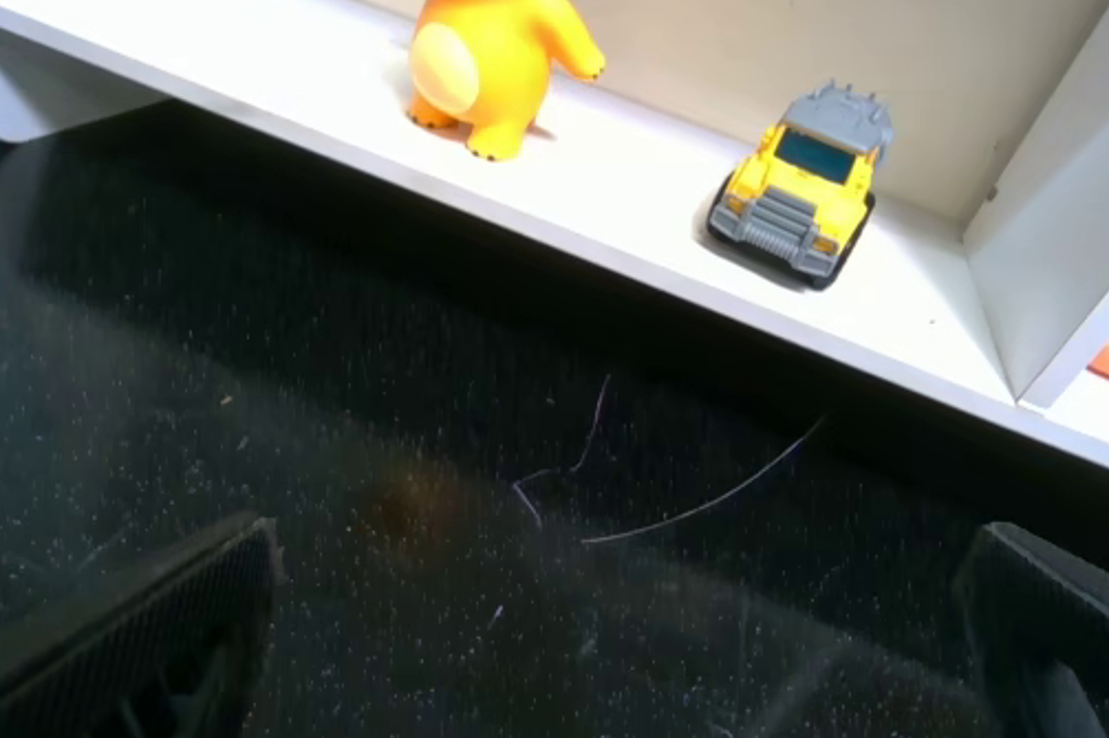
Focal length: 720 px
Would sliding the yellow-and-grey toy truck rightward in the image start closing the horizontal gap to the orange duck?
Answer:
no
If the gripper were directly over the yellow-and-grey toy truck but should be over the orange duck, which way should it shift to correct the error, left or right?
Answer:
left
